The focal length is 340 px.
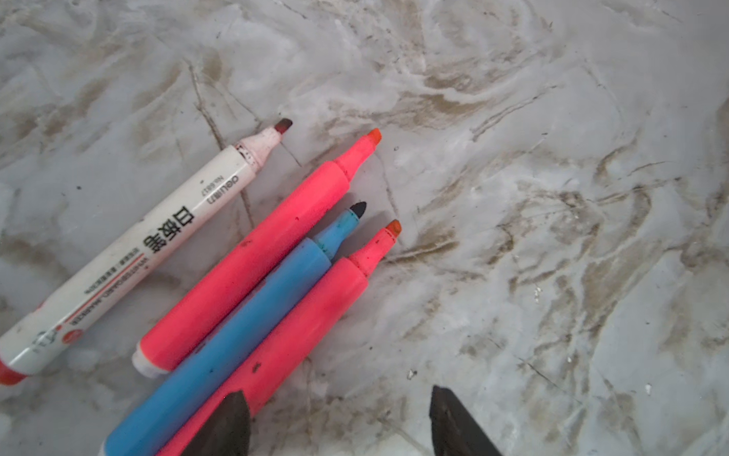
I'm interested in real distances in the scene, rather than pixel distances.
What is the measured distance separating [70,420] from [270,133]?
121mm

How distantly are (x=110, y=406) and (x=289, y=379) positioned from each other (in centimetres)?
6.5

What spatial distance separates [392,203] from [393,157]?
0.066 feet

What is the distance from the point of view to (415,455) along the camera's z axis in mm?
138

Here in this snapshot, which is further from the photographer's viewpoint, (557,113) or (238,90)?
(557,113)

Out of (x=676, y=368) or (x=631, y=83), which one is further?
(x=631, y=83)

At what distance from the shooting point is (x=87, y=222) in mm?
131

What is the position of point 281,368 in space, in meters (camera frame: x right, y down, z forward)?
(-0.030, 0.046, 0.123)

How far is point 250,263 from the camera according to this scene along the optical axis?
0.126 meters

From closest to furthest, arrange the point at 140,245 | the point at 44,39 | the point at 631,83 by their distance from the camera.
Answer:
the point at 140,245 < the point at 44,39 < the point at 631,83

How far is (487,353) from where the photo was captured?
14.9 centimetres

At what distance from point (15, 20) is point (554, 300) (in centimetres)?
26.0

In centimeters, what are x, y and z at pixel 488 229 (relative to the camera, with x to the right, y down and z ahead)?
(5.4, 0.0, 15.8)

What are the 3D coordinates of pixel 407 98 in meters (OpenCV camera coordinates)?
(0.020, -0.057, 0.162)

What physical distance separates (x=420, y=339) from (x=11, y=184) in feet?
0.568

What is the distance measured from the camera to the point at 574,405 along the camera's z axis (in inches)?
5.95

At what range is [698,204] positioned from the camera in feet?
0.583

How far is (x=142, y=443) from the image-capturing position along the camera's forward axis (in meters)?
0.111

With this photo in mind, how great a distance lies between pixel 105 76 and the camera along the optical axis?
141 mm

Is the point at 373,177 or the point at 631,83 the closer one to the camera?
the point at 373,177

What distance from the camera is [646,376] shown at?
15.9 centimetres

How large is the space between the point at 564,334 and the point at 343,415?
9.9 cm

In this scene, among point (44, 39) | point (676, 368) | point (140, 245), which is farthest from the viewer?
point (676, 368)
